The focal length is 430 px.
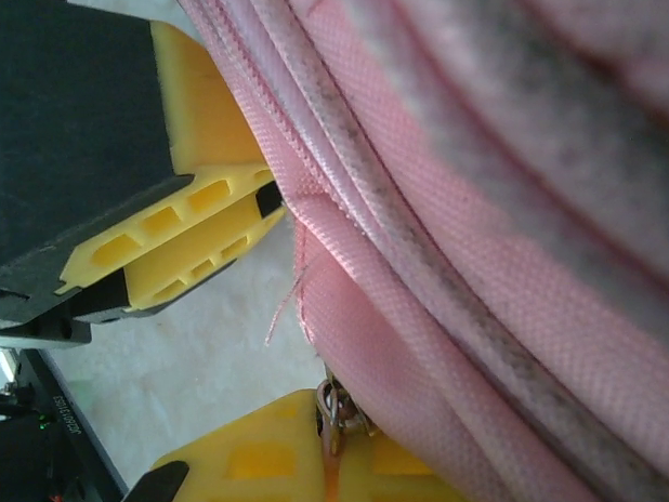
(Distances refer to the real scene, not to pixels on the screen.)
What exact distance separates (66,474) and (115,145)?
0.29 metres

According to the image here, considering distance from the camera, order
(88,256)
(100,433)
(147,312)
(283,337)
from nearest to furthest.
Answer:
(88,256), (147,312), (283,337), (100,433)

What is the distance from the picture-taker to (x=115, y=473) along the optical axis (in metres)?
0.25

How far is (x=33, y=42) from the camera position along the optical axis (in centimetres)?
8.1

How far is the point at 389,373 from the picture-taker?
6.3 centimetres

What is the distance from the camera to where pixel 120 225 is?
80 millimetres

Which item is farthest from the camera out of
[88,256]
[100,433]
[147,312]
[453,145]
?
[100,433]

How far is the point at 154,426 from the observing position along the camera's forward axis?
229 millimetres

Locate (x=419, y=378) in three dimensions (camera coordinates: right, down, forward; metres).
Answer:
(0.012, 0.018, 0.061)

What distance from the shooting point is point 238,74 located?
0.07m

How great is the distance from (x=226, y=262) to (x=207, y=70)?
66 millimetres

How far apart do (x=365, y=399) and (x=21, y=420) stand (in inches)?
12.67

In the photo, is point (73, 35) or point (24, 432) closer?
point (73, 35)

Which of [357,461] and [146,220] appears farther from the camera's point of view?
[146,220]

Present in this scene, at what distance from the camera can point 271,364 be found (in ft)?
0.58

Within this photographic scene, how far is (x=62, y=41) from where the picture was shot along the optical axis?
0.269 feet

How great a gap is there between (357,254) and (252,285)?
0.13 m

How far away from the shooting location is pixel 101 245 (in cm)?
8.1

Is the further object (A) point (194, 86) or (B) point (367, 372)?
(A) point (194, 86)

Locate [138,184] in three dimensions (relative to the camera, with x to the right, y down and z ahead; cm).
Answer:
(-3.6, -1.2, 7.8)

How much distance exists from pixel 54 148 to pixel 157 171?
0.02 m

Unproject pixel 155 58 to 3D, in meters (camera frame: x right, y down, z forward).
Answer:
(-0.036, -0.039, 0.085)

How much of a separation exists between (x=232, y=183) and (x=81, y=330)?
0.08 metres
